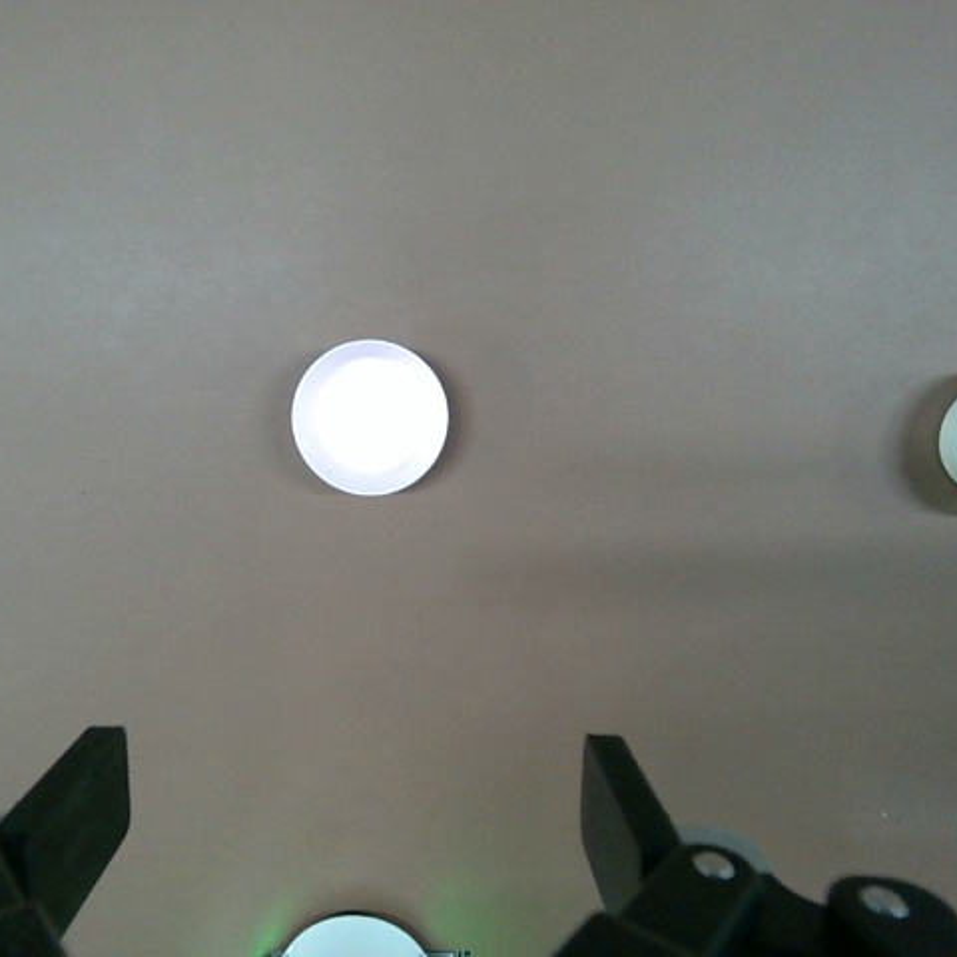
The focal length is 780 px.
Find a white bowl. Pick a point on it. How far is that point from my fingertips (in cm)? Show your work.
Where the fingertips would meet: pixel (356, 779), depth ≈ 16.4 cm
White bowl: pixel (369, 403), depth ≈ 63.4 cm
Ahead = object depth − fingertip depth = 63.4 − 16.4 = 47.0 cm
Right of the fingertips ≈ -1.8 cm
Down from the fingertips ≈ -13.0 cm
Total distance = √(ahead² + right² + down²) = √(47.0² + (-1.8)² + (-13.0)²) = 48.8 cm
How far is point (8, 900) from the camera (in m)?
0.092
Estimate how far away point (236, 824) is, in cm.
69.3
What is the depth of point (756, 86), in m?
0.593
